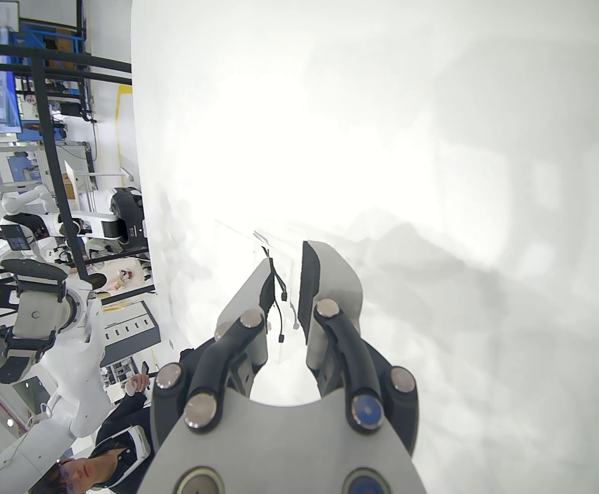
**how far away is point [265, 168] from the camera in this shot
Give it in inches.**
Point [265, 168] sits about 7.7 in away.

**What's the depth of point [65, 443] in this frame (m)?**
0.438 m.

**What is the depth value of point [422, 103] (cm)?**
10.8 cm, roughly.

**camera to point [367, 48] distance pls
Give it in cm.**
Its depth is about 11.9 cm.

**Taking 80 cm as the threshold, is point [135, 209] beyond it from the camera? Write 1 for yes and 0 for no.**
1

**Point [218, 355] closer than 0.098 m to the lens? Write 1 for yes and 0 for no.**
1

